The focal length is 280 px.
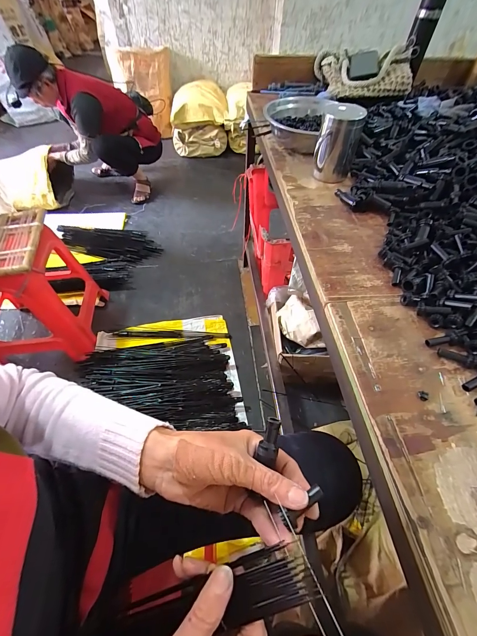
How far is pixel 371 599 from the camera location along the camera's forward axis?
2.156 ft

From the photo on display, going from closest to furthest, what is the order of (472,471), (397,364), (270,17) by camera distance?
(472,471), (397,364), (270,17)

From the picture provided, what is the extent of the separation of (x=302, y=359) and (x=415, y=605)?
0.60 meters

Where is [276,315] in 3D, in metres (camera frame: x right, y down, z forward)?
(0.135, -0.009, 1.005)

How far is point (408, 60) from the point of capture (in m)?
0.82

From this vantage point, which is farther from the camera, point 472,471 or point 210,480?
point 472,471

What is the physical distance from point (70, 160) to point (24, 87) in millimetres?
360

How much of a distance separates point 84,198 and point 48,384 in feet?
6.49

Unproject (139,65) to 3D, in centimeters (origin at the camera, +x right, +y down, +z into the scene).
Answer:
(-63.2, -161.4, 180.8)

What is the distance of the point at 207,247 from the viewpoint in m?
1.55

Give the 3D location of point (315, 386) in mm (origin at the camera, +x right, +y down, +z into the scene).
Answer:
(302, 267, 1108)

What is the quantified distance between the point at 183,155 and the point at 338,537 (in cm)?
233.2

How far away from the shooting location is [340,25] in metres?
1.91

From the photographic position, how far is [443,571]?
23.6 centimetres

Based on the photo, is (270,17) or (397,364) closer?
(397,364)

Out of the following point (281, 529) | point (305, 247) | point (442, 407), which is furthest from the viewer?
point (305, 247)

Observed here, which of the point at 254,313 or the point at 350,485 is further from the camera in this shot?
the point at 254,313

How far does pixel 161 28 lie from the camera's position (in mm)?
1932

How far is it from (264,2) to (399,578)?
9.352 feet

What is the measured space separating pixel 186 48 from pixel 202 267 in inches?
73.90

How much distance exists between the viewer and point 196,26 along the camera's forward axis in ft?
6.25

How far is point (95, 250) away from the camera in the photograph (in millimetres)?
1487

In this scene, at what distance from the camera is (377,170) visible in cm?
58.8
